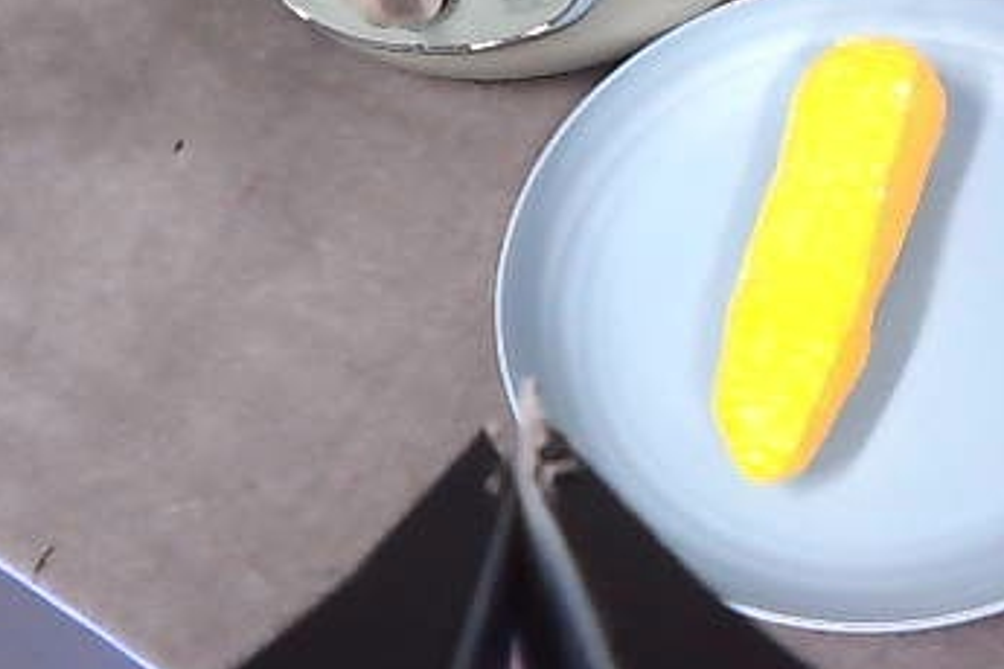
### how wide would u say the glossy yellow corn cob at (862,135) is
3.6cm

